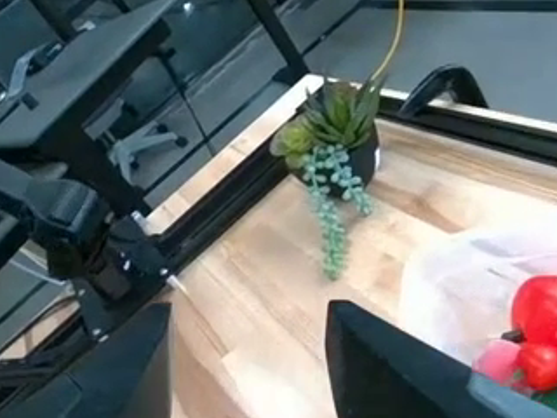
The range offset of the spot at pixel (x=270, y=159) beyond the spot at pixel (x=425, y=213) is 197 millimeters.
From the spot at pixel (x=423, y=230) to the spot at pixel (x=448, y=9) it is 2565 millimeters.
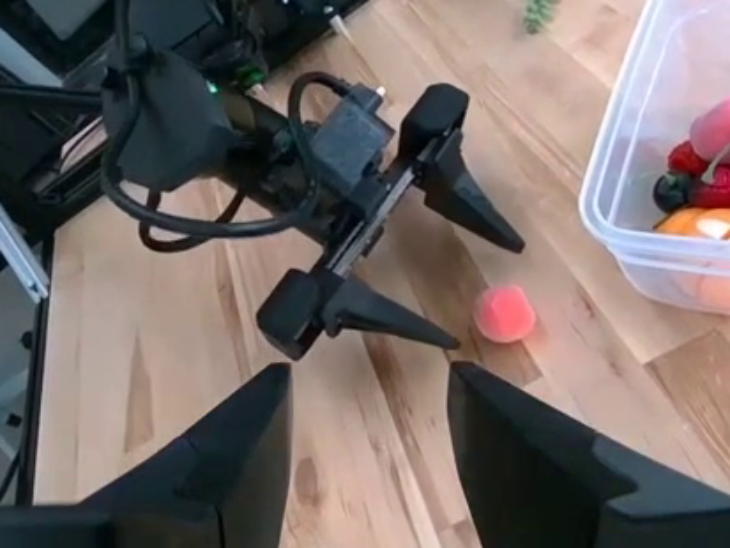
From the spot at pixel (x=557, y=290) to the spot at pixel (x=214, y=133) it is 210 millimeters.
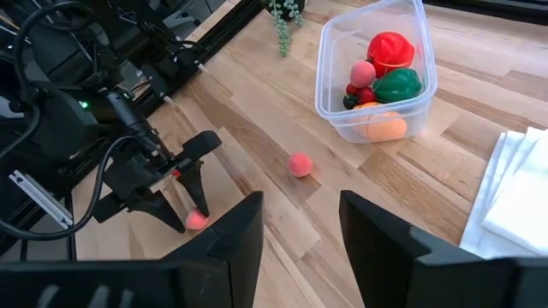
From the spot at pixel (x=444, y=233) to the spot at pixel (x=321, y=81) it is 206 millimeters.
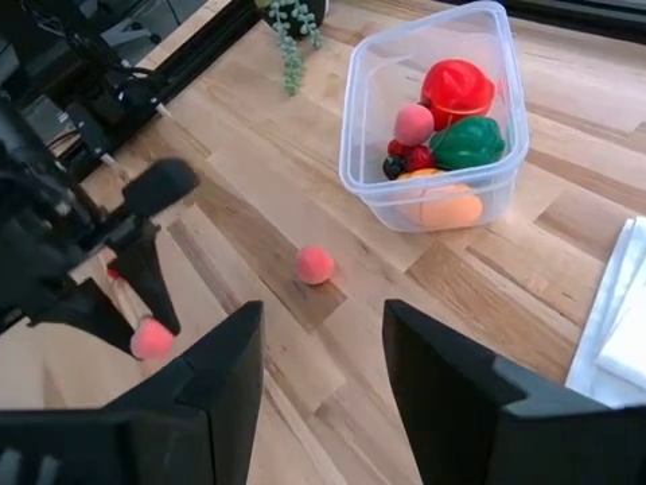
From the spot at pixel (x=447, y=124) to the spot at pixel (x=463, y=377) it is 335 millimeters.
